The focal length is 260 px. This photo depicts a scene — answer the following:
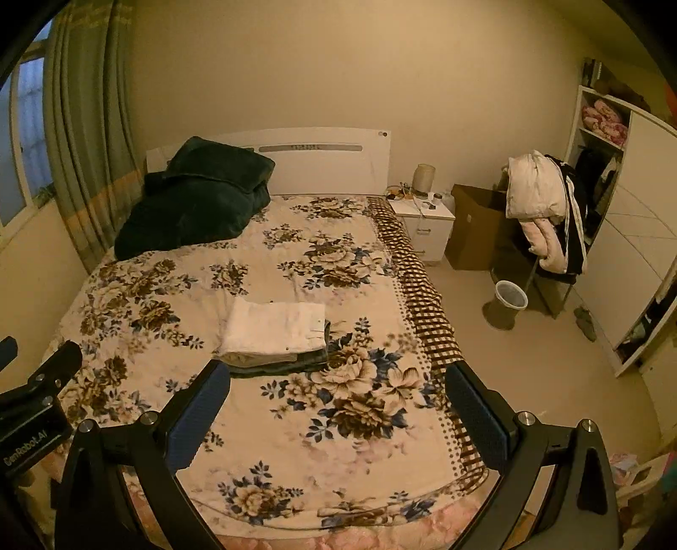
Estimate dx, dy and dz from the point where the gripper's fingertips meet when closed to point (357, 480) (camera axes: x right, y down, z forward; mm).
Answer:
(66, 451, 403)

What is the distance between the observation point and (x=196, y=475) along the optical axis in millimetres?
511

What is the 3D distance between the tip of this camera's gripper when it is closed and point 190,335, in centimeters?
88.4

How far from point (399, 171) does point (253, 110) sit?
1231mm

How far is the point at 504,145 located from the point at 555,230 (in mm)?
932

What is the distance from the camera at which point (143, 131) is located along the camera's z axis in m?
1.469

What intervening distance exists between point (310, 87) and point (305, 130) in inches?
13.34

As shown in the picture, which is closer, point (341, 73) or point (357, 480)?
point (357, 480)

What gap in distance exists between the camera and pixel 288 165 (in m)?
1.793

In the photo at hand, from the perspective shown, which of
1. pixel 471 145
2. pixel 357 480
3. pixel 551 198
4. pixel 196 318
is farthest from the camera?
pixel 471 145

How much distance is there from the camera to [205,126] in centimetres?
156.8

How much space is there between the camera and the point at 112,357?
728 millimetres

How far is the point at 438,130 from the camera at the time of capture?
170.2 cm

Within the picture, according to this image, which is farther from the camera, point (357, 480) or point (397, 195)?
point (397, 195)

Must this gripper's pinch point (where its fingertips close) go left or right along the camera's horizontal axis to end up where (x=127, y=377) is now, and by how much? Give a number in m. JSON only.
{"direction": "left", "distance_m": 0.717}

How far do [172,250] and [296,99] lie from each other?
130.8 centimetres

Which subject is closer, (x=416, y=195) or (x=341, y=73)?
(x=341, y=73)

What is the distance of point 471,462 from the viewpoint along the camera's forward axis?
537mm

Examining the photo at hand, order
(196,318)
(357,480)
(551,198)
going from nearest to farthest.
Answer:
1. (357,480)
2. (196,318)
3. (551,198)

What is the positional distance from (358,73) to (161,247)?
170.8 centimetres

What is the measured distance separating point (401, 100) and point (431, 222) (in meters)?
0.960

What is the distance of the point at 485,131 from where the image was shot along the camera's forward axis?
1661 mm

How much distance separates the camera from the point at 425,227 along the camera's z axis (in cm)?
185.9

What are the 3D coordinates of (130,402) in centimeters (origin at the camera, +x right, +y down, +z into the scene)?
(-66.3, 38.7, 62.3)

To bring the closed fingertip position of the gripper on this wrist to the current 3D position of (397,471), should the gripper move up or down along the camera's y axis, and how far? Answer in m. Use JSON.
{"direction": "down", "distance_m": 0.439}

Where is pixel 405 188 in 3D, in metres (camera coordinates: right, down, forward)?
(0.619, -0.804, 2.032)

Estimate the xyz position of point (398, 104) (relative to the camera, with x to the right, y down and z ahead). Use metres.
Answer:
(0.499, -1.333, 1.576)
